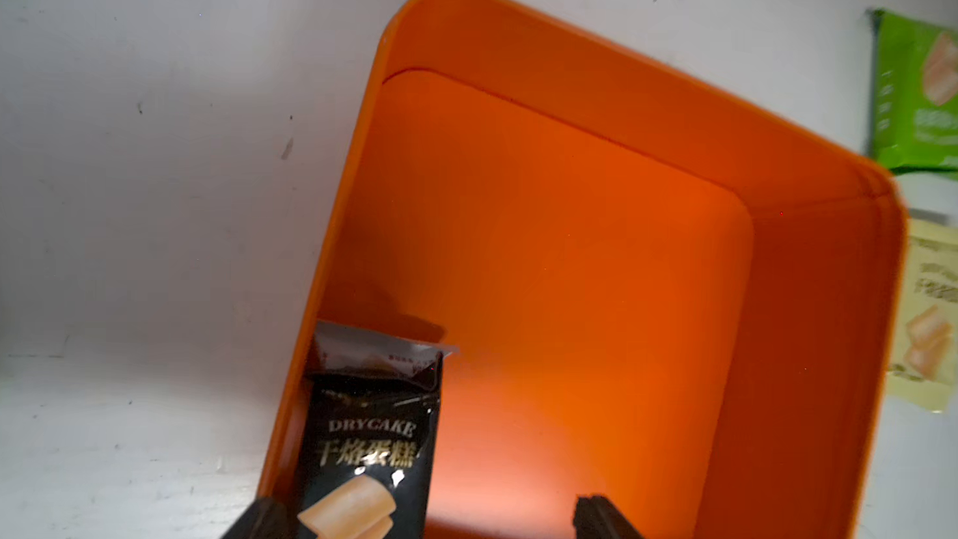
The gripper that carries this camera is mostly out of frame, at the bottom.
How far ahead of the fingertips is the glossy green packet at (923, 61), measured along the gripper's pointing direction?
0.164 m

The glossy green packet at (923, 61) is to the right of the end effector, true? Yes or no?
yes

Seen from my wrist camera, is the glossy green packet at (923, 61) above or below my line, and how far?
up: 0.076 m

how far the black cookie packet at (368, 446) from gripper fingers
0.044 m

